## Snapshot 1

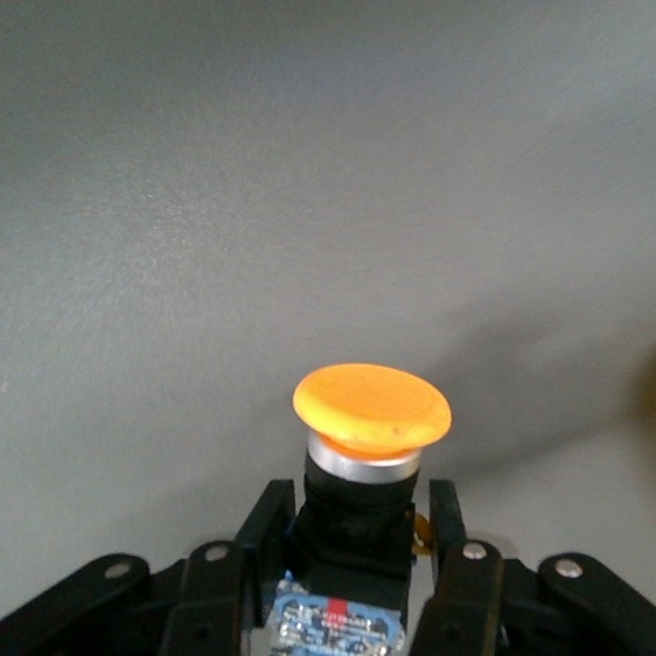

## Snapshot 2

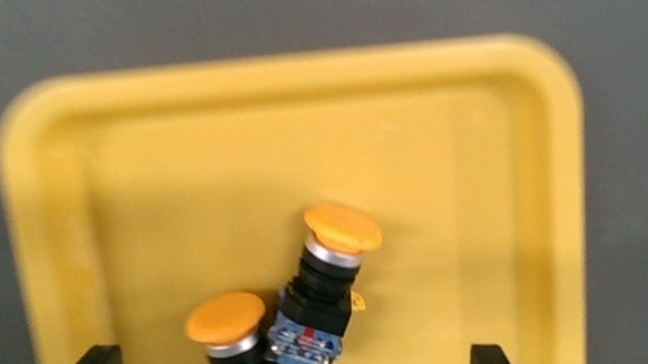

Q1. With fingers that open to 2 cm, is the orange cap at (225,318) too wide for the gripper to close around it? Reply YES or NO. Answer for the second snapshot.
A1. YES

